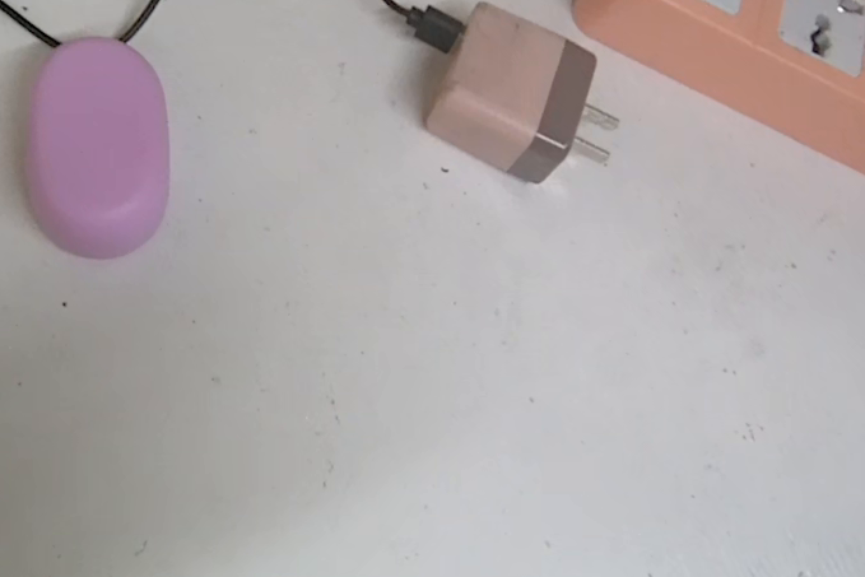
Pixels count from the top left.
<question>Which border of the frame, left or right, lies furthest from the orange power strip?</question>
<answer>Left</answer>
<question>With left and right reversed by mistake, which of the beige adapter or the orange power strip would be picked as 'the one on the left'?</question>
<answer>The orange power strip</answer>
